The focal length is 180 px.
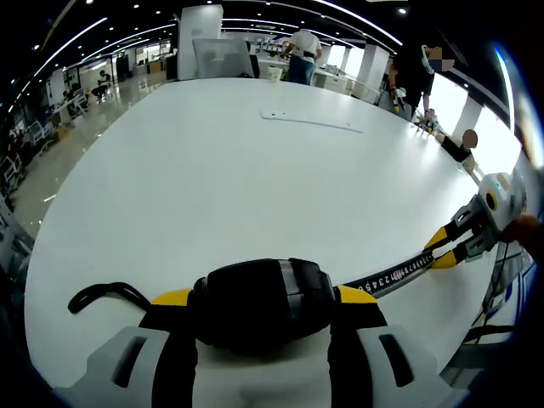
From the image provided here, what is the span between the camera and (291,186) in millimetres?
253

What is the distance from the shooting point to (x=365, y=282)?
0.520ft

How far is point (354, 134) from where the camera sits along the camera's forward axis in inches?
17.31

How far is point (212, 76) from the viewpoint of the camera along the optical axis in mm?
842

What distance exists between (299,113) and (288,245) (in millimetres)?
425

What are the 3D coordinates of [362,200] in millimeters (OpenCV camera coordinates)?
(150, -11, 258)

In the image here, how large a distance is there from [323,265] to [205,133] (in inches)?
12.55

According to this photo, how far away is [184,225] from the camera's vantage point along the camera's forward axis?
188 millimetres

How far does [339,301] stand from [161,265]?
0.535ft

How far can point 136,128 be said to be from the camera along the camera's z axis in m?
0.336

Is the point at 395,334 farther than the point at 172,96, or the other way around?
the point at 172,96

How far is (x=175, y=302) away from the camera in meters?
0.079

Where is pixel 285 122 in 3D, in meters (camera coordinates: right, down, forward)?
(0.041, -0.206, 0.405)

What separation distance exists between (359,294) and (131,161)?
1.218ft

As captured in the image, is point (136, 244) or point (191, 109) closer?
point (136, 244)

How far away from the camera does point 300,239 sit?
7.79 inches

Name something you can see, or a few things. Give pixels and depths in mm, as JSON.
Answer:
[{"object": "case", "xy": [254, 310], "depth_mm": 68}]

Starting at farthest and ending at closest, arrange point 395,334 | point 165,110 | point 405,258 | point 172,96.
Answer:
point 172,96 → point 165,110 → point 405,258 → point 395,334
